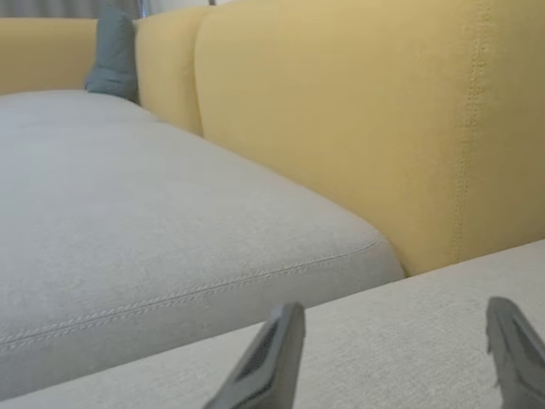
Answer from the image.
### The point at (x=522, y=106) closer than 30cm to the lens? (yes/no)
no

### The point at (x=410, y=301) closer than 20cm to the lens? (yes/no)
no

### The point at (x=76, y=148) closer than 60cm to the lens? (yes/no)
no

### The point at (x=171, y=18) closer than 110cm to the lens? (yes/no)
no

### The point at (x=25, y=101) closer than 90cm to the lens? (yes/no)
no

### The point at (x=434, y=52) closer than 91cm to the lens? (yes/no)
yes

